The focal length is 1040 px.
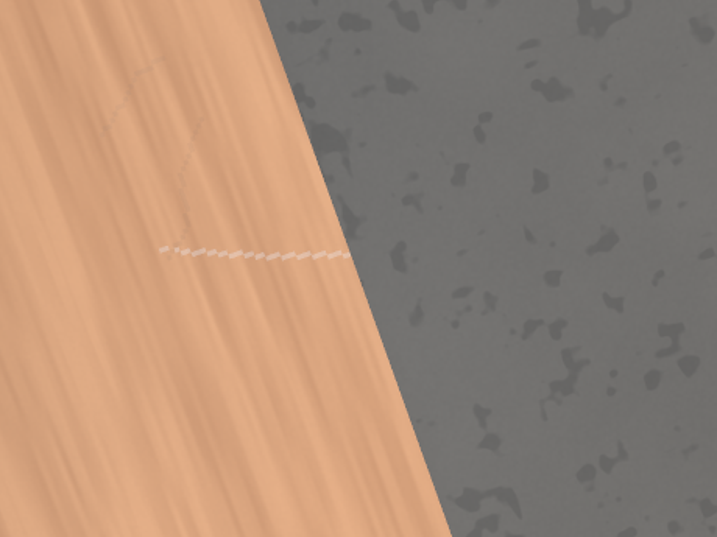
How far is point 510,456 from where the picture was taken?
16.2 centimetres

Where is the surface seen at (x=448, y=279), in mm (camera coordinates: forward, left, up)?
(159, -14, -2)

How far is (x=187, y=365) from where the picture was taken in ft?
0.514

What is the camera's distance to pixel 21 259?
154 mm

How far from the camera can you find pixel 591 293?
161 mm

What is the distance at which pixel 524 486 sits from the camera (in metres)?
0.162

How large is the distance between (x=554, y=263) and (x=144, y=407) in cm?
6.6

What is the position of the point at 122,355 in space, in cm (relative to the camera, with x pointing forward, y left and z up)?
(15.6, 3.6, -1.3)

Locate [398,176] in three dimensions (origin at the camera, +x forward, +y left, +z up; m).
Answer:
(0.157, -0.006, 0.014)

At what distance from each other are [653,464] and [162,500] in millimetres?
76

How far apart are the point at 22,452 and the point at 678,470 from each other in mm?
102

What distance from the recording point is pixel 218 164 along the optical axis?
0.507 feet

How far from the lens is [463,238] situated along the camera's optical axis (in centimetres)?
15.9

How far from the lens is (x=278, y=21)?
154mm

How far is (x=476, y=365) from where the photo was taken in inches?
6.31
